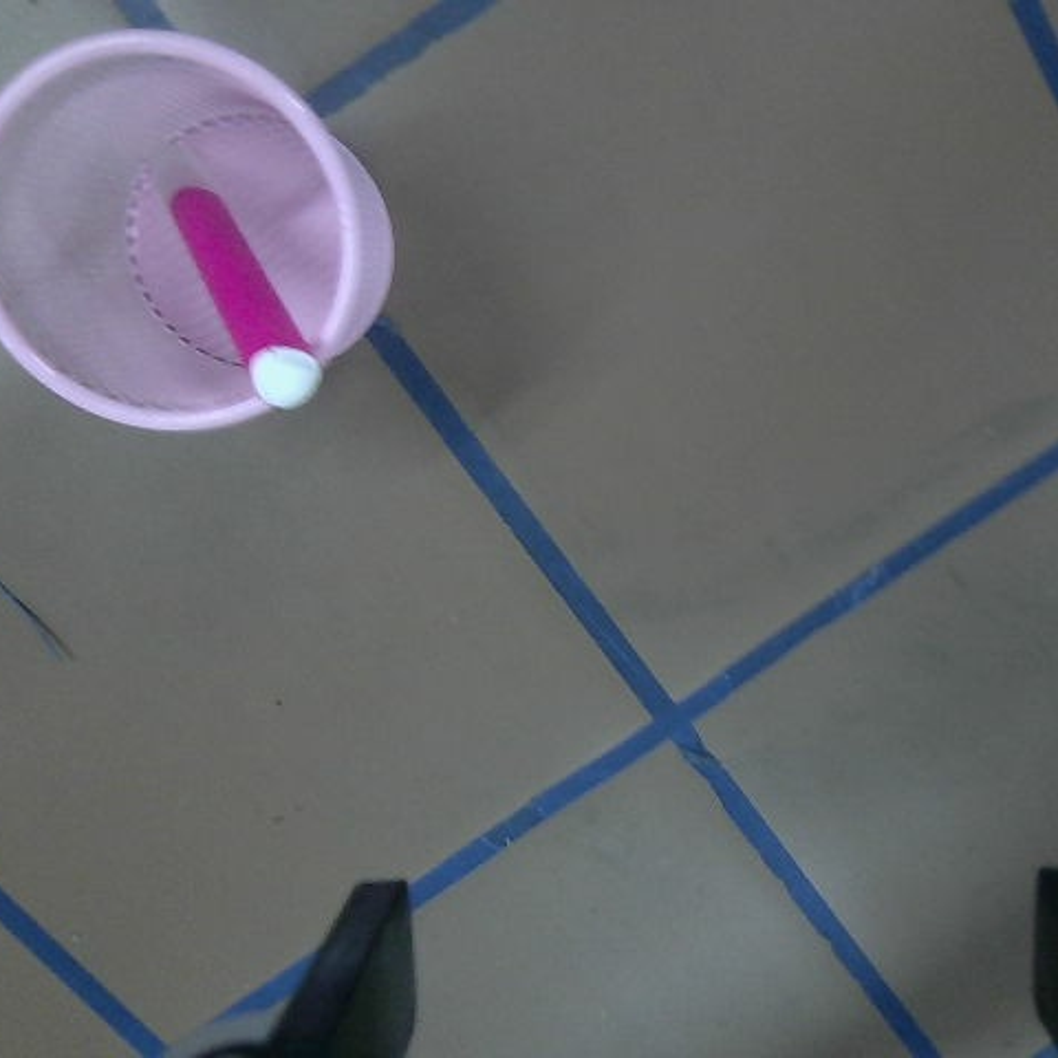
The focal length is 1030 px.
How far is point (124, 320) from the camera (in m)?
0.29
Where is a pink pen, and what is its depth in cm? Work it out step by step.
Location: (287, 375)
Opposite edges: (218, 308), (268, 279)
Apparent span = sqrt((268 - 218)^2 + (308 - 279)^2) = 58 px
Actual span: about 1.4 cm
Depth = focal length * actual span / apparent span = 1030 * 1.4 / 58 = 24.9 cm
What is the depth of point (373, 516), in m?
0.36
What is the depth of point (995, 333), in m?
0.37
